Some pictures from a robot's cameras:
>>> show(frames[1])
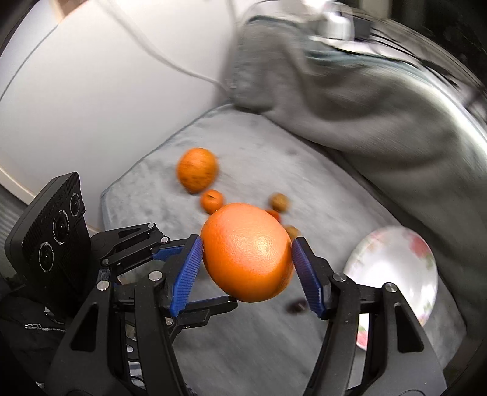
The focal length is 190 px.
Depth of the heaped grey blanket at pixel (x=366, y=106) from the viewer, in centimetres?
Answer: Approximately 18.7cm.
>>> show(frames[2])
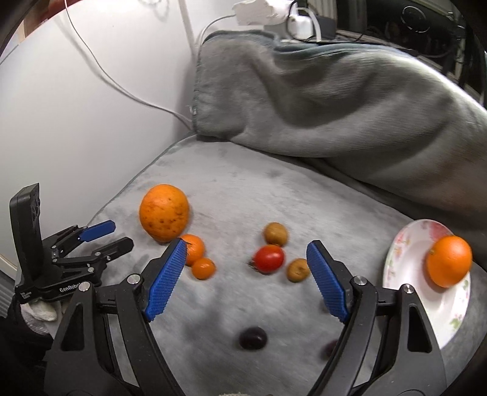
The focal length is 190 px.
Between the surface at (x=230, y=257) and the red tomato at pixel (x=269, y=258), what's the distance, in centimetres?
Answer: Approximately 5.3cm.
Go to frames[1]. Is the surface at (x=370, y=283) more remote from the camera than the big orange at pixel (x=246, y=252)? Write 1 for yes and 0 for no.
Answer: 1
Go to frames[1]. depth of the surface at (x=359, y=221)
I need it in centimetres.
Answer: Approximately 24.7cm.
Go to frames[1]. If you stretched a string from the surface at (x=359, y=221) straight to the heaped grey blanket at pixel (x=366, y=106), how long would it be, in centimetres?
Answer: Approximately 16.7cm.
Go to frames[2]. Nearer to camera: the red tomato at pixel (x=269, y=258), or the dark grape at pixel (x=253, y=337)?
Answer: The dark grape.
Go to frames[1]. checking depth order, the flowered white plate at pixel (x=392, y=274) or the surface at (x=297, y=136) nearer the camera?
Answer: The flowered white plate at pixel (x=392, y=274).
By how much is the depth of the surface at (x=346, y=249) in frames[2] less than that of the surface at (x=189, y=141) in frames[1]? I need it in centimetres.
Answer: 19.2cm.
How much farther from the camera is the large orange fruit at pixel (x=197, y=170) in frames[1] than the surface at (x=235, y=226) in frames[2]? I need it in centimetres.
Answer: 3.7cm.
